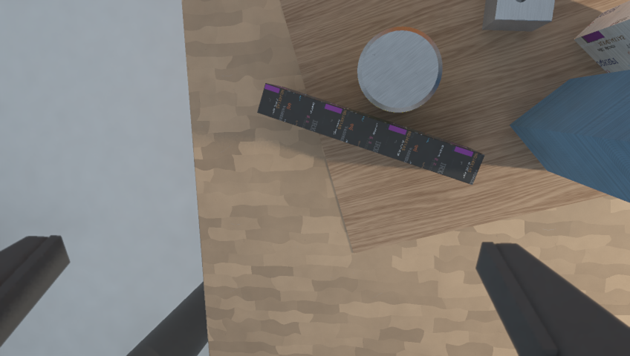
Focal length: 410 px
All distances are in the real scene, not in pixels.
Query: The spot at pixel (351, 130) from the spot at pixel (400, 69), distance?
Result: 78mm
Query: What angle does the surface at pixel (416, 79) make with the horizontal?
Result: 0°
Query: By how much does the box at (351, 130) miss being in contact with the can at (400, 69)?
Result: 11mm
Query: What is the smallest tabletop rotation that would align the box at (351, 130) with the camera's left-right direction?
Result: 18°
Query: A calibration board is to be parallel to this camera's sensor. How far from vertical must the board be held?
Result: 77°
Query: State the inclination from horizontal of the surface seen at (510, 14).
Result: 0°
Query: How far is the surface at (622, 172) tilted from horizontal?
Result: 90°
